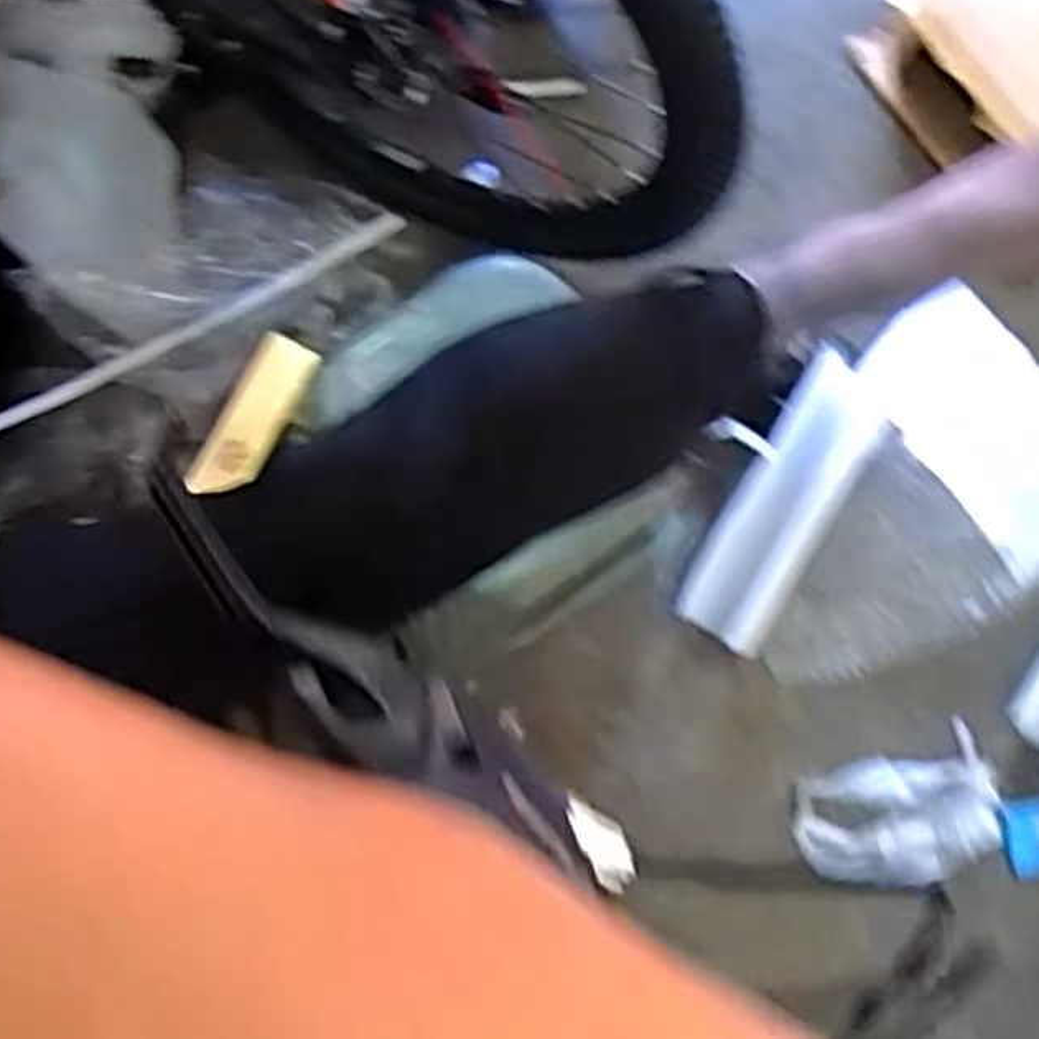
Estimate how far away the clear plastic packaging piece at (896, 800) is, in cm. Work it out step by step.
Edges: (802, 860), (996, 778)
Physical span ≈ 17.7 cm
Span in pixels = √((996 − 802)² + (860 − 778)²) = 211 px
Focal length ≈ 1120 px
Depth = focal length × physical span ÷ span in pixels = 1120 × 17.7 ÷ 211 = 94.0 cm
